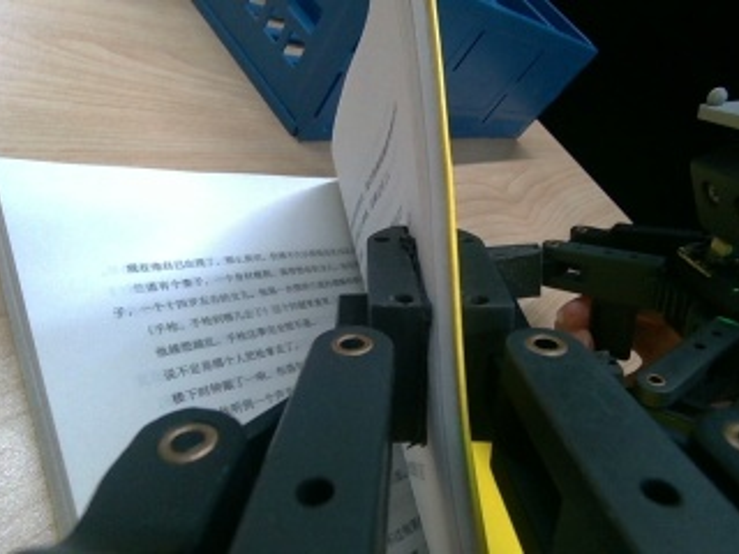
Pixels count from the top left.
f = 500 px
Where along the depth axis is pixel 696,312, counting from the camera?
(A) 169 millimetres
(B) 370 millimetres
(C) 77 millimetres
(A)

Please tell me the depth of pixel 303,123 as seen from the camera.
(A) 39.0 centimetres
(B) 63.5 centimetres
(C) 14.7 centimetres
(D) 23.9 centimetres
(D)

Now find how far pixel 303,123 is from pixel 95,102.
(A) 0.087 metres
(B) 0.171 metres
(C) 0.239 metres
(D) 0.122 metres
(A)

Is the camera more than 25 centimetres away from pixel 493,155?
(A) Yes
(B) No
(A)

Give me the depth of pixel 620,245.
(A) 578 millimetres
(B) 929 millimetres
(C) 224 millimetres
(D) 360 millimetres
(C)

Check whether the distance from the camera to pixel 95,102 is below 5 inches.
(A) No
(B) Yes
(A)

